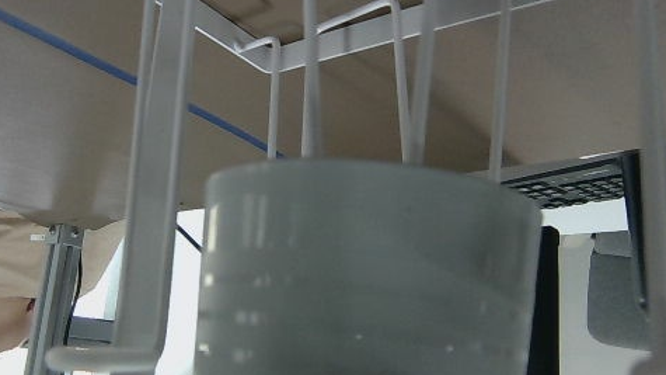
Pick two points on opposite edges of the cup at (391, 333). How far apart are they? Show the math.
Actual span ~ 6.2 cm
Edges: (198, 322), (528, 342)
Apparent span = sqrt((528 - 198)**2 + (342 - 322)**2) = 331 px
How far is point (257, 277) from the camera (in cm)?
11.5
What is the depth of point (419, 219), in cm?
10.8
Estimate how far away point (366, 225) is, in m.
0.108
